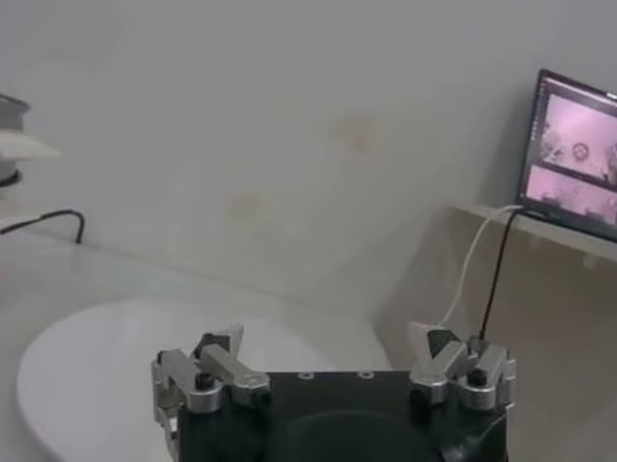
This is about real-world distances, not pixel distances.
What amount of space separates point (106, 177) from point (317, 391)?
659 millimetres

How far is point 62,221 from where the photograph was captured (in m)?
0.70

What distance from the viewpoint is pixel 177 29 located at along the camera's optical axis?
67.4cm

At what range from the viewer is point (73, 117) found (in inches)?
26.79

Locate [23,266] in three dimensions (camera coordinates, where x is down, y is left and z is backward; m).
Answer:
(0.049, 0.391, -0.559)

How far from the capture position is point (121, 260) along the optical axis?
2.271 ft

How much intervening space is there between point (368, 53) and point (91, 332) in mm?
594

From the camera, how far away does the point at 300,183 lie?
28.81 inches

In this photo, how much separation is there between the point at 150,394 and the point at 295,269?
1.331 feet

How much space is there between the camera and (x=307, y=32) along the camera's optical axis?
0.69 meters

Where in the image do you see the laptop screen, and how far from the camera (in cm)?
[616,150], 73.0 cm

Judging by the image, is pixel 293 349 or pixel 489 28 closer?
pixel 293 349

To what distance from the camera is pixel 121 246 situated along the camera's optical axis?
714 millimetres

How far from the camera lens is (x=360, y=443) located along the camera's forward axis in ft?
0.41

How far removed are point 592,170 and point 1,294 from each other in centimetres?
88.2

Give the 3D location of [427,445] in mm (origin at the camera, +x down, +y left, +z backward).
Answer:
(67, -37, -127)

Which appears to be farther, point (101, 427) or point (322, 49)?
point (322, 49)

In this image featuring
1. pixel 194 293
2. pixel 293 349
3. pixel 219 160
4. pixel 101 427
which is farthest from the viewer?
pixel 219 160
